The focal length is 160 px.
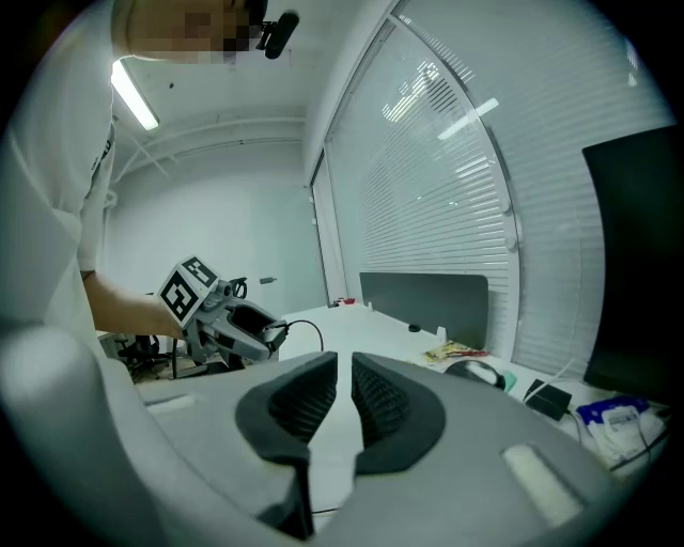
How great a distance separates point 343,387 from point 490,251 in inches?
22.43

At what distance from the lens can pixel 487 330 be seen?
364 mm

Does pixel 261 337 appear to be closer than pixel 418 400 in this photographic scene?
No

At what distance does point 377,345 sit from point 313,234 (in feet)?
6.881

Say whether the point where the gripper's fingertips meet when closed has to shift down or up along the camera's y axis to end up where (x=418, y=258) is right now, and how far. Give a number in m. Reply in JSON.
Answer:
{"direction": "up", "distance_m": 0.115}

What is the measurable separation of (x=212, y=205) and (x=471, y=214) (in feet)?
9.340

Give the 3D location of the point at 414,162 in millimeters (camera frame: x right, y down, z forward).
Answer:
(298, -455, 559)

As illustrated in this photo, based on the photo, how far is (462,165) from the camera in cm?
38.0

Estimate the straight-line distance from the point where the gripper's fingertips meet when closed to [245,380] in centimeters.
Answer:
6.2

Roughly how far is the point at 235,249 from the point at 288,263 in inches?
30.63

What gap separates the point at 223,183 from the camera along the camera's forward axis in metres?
1.925

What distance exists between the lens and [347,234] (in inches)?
51.25

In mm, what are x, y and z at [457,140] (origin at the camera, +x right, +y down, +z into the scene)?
(372, -426, 362)

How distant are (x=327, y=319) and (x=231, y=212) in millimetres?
2151

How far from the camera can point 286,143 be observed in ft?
7.394

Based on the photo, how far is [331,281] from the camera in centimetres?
216.9

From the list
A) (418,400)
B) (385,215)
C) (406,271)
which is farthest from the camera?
(385,215)

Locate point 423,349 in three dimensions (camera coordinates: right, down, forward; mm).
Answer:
(287, 272, 499)

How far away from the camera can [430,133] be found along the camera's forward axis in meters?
0.444

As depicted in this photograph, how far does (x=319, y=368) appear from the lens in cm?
8.4

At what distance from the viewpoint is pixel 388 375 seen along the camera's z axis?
72mm

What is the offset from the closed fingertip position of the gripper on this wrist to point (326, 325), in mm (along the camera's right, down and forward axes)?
(-84, 254, 801)

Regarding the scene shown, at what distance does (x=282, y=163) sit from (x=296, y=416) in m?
2.997

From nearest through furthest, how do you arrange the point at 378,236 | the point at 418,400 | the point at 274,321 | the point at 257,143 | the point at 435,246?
the point at 418,400 → the point at 274,321 → the point at 435,246 → the point at 378,236 → the point at 257,143

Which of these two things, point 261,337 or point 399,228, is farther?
point 399,228

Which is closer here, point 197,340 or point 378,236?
point 197,340

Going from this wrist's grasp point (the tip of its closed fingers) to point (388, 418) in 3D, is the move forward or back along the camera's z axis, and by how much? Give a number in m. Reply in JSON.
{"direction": "back", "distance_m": 0.042}
